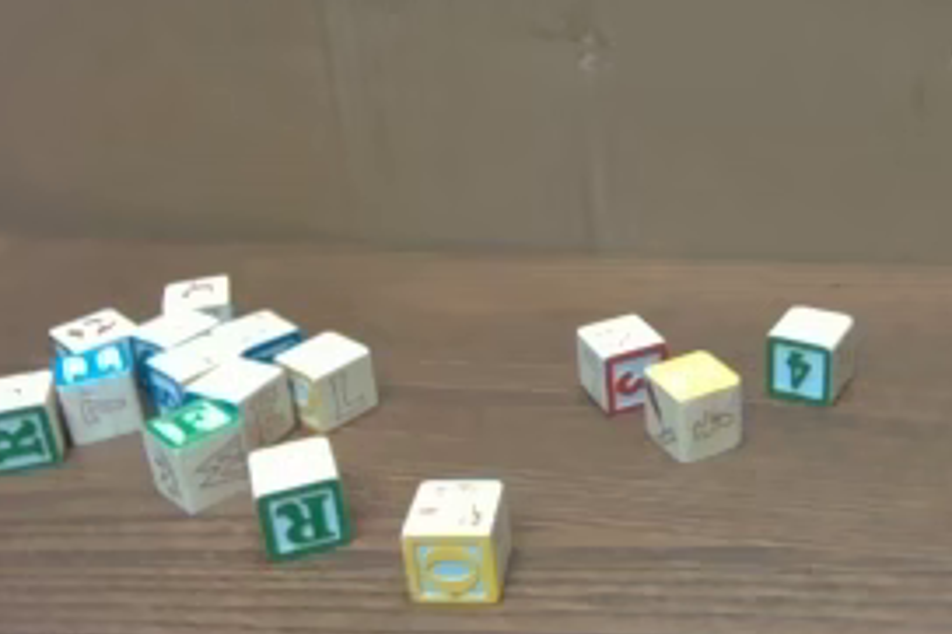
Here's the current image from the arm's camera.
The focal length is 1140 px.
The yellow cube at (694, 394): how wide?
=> Maybe 4 centimeters.
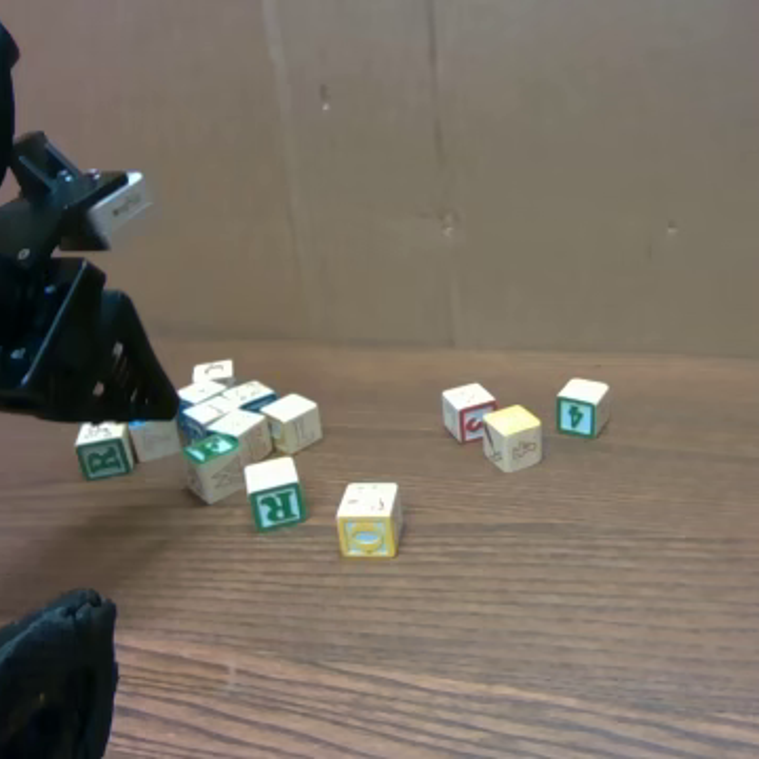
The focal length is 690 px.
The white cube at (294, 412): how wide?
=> Maybe 4 centimeters.
